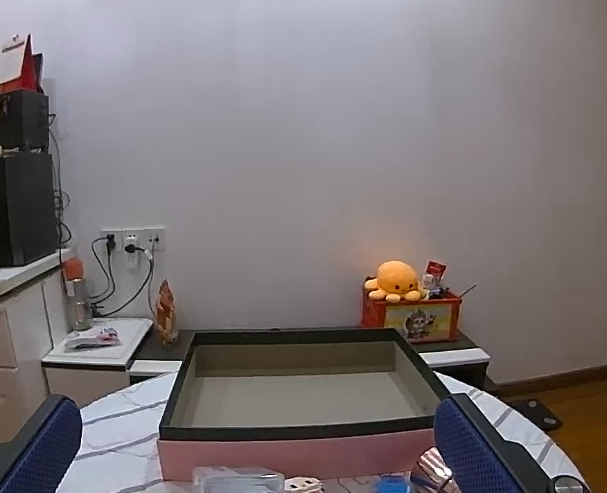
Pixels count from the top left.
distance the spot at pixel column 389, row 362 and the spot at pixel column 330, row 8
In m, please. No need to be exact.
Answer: It comes to 1.38 metres.
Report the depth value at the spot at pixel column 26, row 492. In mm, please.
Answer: 64 millimetres or so.
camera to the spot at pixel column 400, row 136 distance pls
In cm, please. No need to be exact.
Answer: It's about 155 centimetres away.
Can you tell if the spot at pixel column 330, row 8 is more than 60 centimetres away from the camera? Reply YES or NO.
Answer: YES
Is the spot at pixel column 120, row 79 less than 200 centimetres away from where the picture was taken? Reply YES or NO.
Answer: YES
